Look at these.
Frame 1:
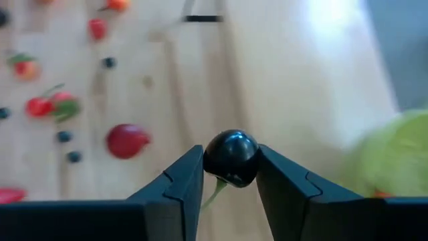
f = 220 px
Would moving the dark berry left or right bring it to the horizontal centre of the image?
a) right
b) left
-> a) right
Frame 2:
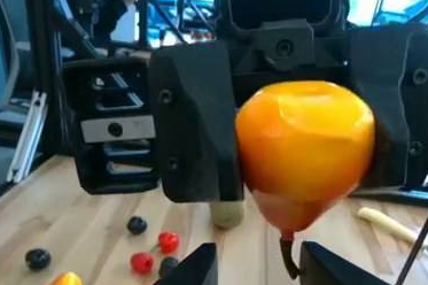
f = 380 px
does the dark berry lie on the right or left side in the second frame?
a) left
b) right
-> a) left
